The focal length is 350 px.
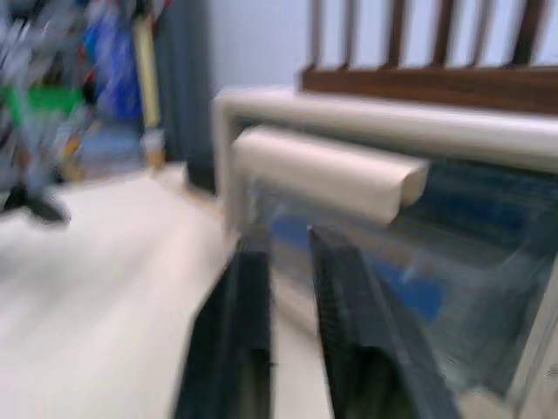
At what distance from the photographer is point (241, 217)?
0.328 meters

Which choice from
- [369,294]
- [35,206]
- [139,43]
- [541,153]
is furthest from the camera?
[139,43]

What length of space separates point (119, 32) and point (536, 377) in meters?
1.046

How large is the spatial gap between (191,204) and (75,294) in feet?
0.857

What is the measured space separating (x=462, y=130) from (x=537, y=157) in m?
0.033

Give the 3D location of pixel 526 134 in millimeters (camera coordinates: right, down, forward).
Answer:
(109, -32, 146)

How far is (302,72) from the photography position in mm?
290

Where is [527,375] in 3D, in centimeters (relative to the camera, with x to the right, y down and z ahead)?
(12.6, 8.4, 17.0)

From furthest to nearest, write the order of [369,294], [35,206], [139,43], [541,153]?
1. [139,43]
2. [35,206]
3. [541,153]
4. [369,294]

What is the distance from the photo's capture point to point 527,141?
0.483 ft

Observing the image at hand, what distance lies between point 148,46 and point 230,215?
0.716 meters

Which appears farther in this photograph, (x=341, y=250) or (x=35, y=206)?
(x=35, y=206)

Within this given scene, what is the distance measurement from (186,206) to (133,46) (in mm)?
563

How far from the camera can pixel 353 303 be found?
6.4 cm

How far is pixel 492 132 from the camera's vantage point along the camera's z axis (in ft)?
0.508

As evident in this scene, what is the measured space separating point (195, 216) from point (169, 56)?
0.552 meters

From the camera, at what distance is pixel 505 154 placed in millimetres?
159

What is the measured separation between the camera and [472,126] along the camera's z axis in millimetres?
160

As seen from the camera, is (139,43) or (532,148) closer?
(532,148)

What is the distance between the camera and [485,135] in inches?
6.22

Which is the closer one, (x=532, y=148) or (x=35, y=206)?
(x=532, y=148)

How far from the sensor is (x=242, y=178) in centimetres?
31.6

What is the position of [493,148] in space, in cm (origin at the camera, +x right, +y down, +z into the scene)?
(10.3, -2.8, 16.0)
